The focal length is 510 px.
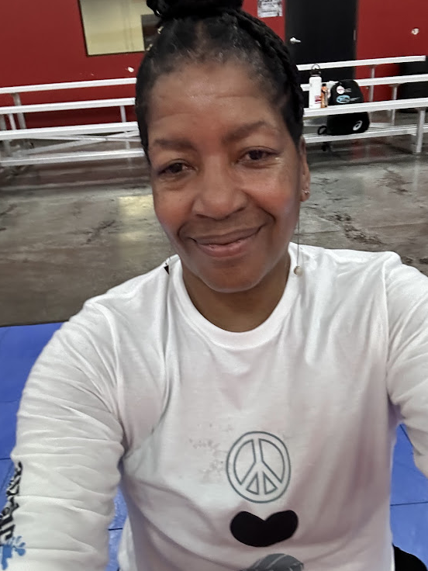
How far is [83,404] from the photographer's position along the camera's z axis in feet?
2.64

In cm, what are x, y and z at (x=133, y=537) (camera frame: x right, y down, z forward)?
(-15, 48, 98)

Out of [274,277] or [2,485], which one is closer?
[274,277]

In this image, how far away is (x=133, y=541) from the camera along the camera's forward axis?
99 cm

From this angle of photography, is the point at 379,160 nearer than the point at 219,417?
No

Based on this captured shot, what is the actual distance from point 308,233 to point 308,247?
3054mm

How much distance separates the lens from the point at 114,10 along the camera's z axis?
7547 mm

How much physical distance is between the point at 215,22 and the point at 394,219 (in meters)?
3.72

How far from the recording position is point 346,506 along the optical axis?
91 centimetres

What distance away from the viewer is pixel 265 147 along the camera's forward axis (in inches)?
33.4

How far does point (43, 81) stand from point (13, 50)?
58 cm

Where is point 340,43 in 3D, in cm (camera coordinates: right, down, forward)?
(197, -376, 796)

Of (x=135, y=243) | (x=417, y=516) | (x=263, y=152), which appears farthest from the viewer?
(x=135, y=243)

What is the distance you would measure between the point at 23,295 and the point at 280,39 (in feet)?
9.32

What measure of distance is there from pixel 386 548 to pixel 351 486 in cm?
21

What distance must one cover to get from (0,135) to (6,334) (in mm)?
3049

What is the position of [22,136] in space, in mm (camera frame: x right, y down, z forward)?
(-1924, -1489, 5131)

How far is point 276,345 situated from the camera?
89 cm

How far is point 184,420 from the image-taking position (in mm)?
856

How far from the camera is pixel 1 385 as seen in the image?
2408 mm

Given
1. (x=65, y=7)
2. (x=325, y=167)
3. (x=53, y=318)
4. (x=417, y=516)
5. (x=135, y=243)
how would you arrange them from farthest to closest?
(x=65, y=7) > (x=325, y=167) > (x=135, y=243) > (x=53, y=318) > (x=417, y=516)

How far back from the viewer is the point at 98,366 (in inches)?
33.4

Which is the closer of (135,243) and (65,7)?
(135,243)
